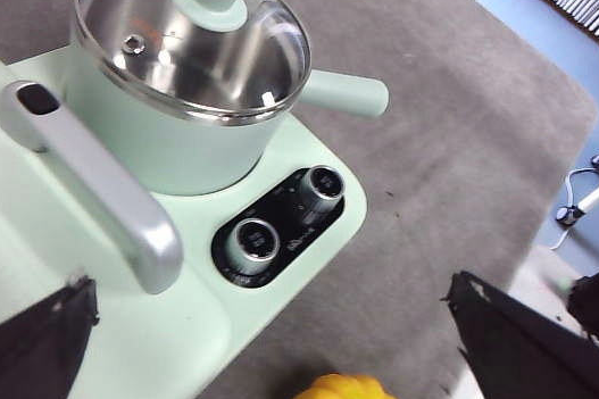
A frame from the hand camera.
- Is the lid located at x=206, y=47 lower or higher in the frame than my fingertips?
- higher
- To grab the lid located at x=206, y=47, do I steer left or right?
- left
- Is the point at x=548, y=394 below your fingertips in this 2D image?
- yes
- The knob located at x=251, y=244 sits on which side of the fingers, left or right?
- left
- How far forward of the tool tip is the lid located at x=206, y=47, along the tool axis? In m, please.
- 0.221 m
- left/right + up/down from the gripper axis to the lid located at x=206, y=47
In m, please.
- 0.043 m left, 0.028 m up
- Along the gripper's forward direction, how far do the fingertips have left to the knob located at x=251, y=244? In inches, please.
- 7.6 in
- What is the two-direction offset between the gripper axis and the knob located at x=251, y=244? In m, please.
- 0.016 m left, 0.096 m down
